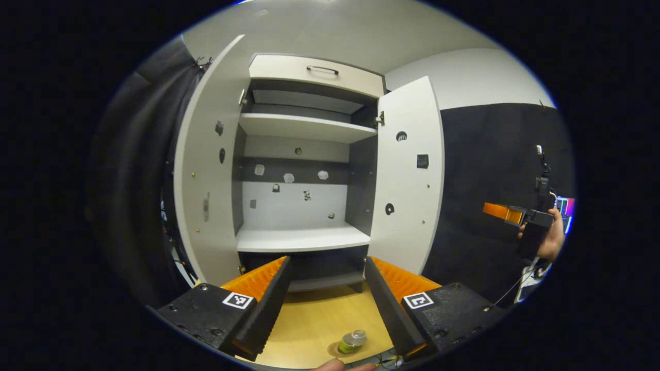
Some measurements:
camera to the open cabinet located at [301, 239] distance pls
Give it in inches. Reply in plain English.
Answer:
About 21.2 in.
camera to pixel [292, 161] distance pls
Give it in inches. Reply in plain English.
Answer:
About 28.1 in.
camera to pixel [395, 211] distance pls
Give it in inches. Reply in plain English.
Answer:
About 17.6 in.
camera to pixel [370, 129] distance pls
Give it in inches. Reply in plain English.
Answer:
About 22.0 in.
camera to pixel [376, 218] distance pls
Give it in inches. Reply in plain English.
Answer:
About 21.0 in.
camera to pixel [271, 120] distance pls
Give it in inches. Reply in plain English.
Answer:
About 18.5 in.
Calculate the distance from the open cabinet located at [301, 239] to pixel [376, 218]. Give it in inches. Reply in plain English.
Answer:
It's about 10.6 in.
